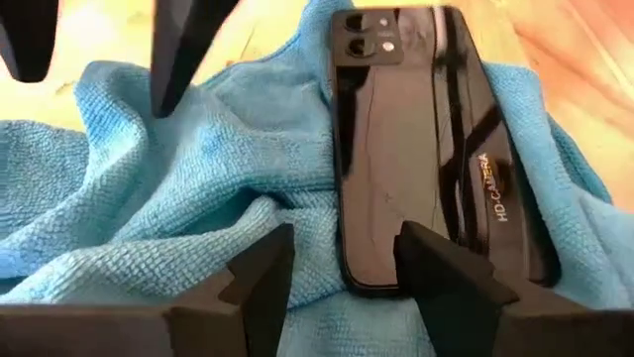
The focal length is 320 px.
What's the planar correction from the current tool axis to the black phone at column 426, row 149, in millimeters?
Right: 32 mm, then up: 24 mm.
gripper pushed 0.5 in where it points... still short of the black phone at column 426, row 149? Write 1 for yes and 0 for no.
1
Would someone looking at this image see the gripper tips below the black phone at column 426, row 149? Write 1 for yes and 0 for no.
1.
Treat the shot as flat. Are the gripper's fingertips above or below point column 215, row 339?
Above.
